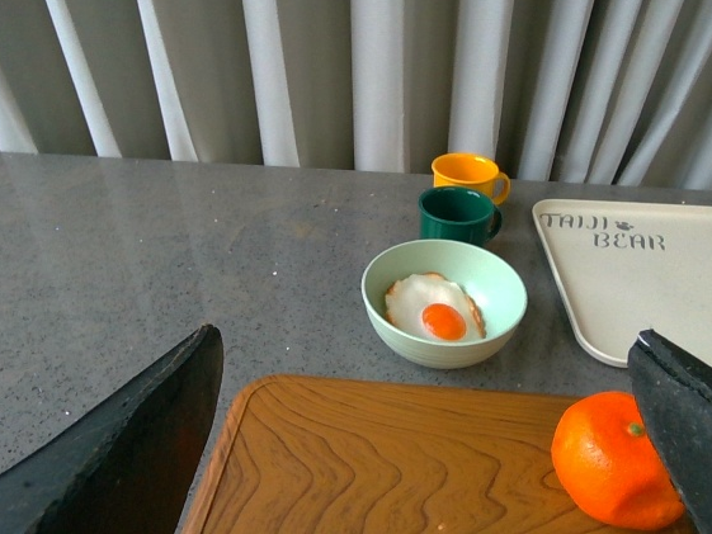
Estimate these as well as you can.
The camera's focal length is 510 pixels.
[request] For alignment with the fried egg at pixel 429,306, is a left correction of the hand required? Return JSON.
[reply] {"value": false}
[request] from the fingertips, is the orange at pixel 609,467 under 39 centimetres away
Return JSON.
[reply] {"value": true}
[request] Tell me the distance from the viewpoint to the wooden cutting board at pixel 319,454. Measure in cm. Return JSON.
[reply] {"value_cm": 32.8}
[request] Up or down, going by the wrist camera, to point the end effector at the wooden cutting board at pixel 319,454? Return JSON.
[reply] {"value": "down"}
